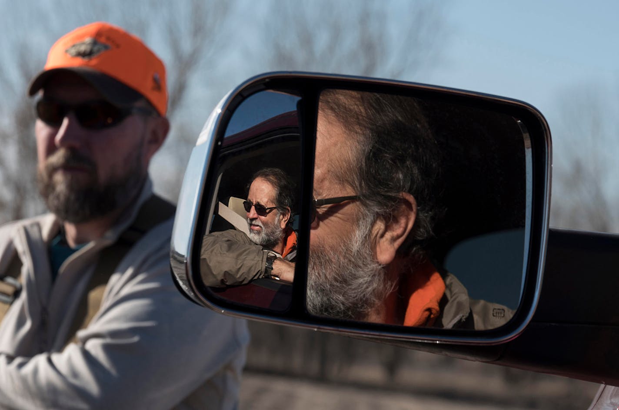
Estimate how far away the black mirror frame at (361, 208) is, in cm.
117.5
